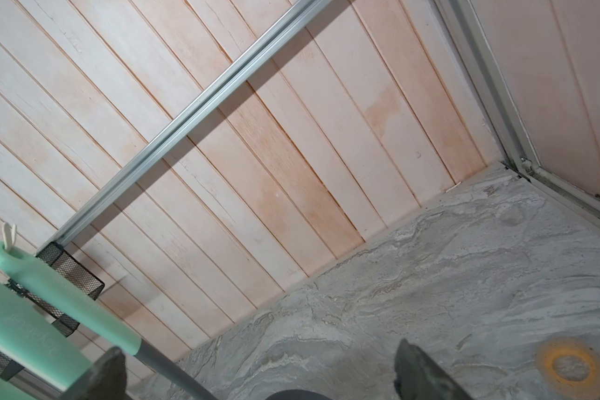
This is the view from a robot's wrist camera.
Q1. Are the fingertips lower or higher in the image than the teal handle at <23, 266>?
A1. lower

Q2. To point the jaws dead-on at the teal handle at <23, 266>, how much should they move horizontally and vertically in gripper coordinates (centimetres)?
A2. left: 14.7, then down: 3.7

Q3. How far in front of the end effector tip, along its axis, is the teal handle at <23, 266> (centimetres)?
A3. 8.5

